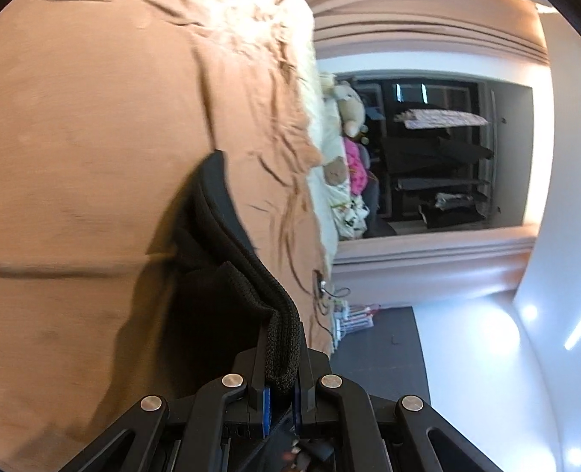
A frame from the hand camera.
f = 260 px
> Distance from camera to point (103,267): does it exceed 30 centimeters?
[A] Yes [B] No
B
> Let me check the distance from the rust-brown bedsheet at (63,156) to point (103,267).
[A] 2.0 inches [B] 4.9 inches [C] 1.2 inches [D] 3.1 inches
D
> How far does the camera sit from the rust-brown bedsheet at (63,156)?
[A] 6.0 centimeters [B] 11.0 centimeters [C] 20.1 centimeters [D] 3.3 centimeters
B
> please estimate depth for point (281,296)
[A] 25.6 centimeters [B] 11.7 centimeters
B
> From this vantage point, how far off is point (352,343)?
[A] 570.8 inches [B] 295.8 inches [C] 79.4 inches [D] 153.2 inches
C
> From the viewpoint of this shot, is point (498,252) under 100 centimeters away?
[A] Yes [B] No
B
